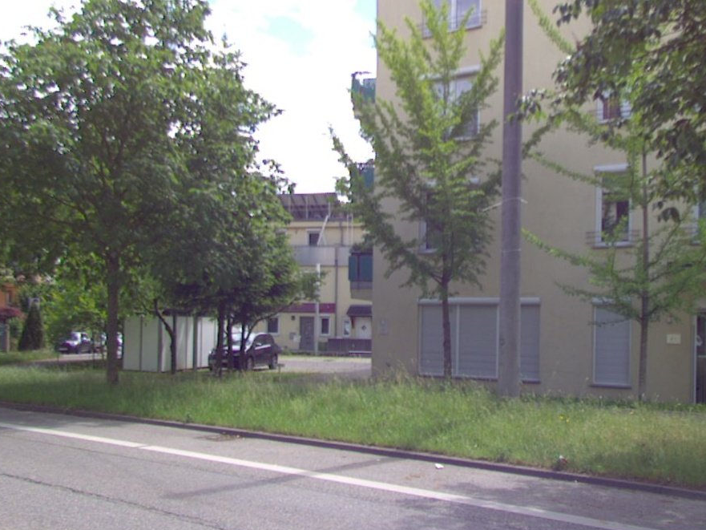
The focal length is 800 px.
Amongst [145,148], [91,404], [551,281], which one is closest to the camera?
[91,404]

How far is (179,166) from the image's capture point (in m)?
14.9

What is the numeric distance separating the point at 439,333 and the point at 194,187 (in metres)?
8.80

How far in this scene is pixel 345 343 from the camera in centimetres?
4926

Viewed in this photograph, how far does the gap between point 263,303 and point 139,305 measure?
15.0ft

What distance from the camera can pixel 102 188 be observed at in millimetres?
15271

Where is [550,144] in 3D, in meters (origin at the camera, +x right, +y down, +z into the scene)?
(4.90, -2.88, 19.78)

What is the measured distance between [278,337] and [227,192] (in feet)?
130

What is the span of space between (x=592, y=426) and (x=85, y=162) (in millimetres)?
9561

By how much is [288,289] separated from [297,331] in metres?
30.1

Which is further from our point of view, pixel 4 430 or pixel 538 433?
pixel 4 430

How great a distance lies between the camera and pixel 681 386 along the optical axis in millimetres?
17595

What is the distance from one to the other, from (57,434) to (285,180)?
6977 mm

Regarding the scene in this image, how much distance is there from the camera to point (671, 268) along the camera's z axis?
14.8 meters

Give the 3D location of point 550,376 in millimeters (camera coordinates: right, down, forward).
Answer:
(4896, 2673, 19368)

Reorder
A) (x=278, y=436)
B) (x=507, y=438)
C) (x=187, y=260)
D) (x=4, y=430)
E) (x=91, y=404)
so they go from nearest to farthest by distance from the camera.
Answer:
1. (x=507, y=438)
2. (x=278, y=436)
3. (x=4, y=430)
4. (x=91, y=404)
5. (x=187, y=260)

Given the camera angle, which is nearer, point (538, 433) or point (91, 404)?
point (538, 433)

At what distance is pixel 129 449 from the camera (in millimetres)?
10306

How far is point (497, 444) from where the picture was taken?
932cm

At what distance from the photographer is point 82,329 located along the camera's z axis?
93.2ft

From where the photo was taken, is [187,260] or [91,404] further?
[187,260]

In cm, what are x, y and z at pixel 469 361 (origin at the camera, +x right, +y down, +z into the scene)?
(307, 246, 2077)

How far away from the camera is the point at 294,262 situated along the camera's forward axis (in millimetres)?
25019
